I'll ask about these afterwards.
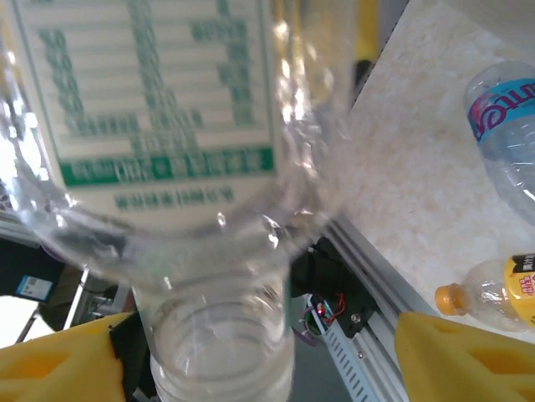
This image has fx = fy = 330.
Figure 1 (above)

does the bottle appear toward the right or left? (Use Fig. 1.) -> right
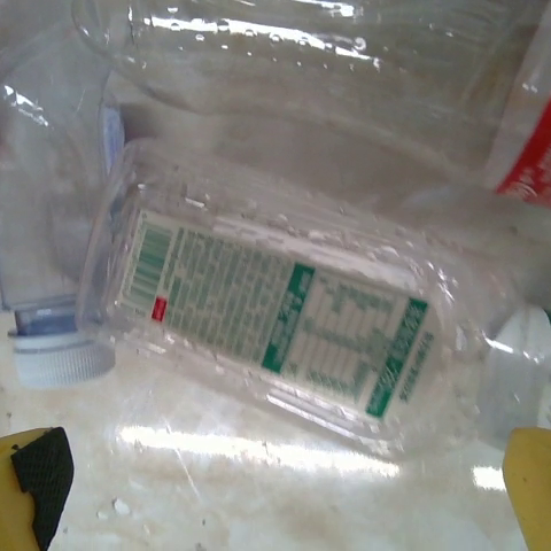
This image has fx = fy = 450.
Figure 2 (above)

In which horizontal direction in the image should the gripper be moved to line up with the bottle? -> left
